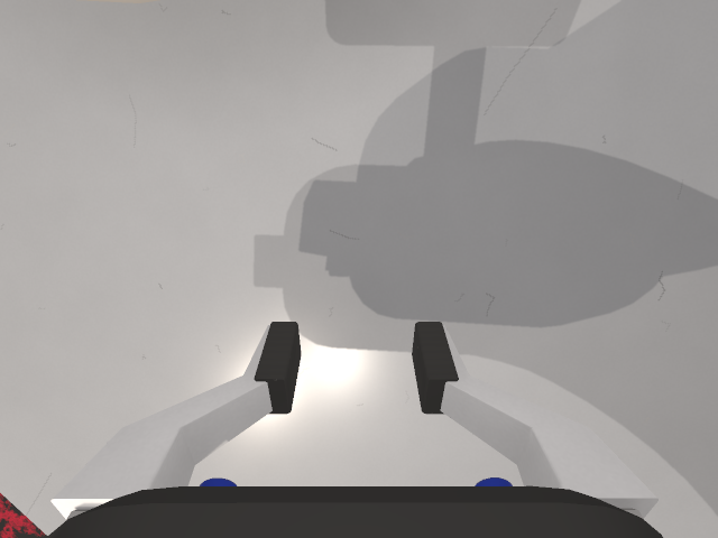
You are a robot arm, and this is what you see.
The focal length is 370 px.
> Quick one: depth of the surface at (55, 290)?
The camera is 13.1 centimeters from the surface at (55, 290).
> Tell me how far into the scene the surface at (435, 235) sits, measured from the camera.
The surface at (435, 235) sits about 12.0 centimeters away.
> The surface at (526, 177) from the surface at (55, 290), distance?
Roughly 16.5 centimeters.
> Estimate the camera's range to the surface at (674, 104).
10.9 centimeters or so.
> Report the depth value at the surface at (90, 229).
Somewhere near 12.7 centimeters.
